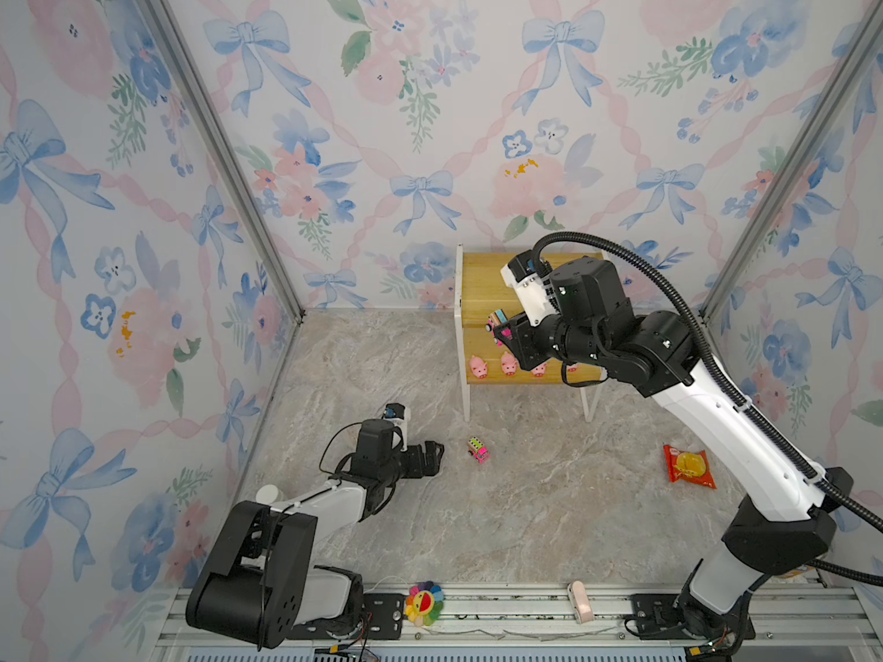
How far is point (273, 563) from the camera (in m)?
0.441
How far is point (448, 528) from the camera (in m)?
0.856
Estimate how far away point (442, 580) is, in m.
0.799
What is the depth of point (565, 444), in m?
0.971
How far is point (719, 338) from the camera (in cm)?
121.9
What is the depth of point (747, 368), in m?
1.087
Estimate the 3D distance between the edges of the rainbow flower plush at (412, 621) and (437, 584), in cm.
7.1
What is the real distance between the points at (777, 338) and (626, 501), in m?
0.514
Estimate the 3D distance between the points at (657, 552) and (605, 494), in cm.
13.9
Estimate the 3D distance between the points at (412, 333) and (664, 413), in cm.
67.5
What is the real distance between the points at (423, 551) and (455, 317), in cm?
45.8
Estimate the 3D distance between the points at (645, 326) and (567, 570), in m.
0.561
